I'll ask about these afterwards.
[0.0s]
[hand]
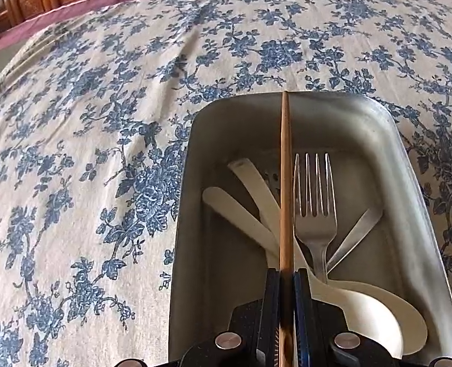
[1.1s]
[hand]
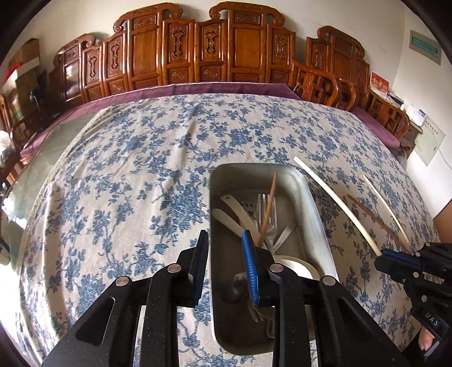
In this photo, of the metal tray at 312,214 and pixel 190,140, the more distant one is pixel 190,140.
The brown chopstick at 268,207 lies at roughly 20 cm from the camera.
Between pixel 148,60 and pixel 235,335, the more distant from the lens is pixel 148,60.
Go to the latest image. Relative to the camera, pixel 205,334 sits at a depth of 14 cm.
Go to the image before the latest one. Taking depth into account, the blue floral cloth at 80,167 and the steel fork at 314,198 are 20 cm apart.
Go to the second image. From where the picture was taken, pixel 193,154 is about 31 cm away.
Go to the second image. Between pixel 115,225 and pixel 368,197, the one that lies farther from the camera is pixel 368,197.
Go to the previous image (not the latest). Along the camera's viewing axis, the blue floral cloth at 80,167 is 26 cm out.
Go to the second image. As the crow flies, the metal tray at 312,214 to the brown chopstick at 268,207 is 5 cm.
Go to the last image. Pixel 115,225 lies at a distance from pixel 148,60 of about 120 cm.
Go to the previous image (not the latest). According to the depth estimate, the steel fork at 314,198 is 19 cm from the camera.
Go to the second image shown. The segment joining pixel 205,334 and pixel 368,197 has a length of 36 cm.
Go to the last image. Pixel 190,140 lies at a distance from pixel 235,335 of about 34 cm.
